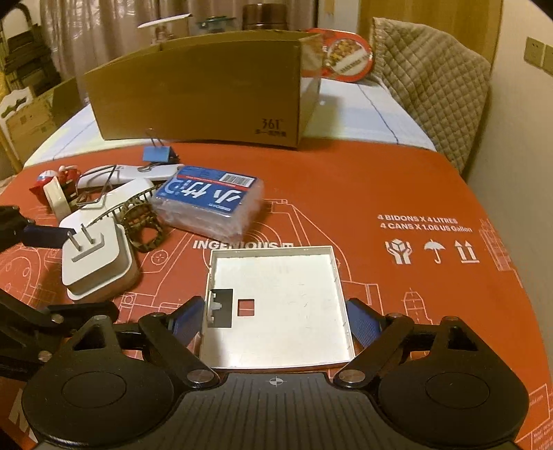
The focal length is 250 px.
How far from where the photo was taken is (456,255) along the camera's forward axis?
188 millimetres

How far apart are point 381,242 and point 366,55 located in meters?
0.505

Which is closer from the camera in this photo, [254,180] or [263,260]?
[263,260]

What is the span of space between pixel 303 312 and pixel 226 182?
12.1cm

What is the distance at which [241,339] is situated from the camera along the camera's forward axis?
13.4 centimetres

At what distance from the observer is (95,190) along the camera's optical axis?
0.257 meters

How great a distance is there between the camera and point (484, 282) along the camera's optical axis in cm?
16.7

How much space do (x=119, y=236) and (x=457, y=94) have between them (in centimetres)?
87.6

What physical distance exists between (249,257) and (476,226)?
233mm

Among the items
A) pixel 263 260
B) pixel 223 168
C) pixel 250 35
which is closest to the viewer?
pixel 263 260

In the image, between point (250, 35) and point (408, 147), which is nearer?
point (408, 147)

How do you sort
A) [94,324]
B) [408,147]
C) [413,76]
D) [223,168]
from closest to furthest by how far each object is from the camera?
[94,324] < [223,168] < [408,147] < [413,76]

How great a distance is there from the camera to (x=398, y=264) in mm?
185

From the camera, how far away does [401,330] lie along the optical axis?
0.078 meters

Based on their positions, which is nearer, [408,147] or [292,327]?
[292,327]

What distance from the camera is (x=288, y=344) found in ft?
0.431

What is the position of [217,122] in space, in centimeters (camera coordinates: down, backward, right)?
(-14.4, -29.2, -7.1)

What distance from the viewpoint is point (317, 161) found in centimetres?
28.3

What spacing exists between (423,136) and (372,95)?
0.190 metres

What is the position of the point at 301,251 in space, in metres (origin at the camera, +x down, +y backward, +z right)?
(0.008, -0.170, 0.017)

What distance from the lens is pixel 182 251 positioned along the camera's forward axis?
198mm

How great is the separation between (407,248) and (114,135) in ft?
1.443

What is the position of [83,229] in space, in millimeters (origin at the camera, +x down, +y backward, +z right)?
(-7, -160, -148)
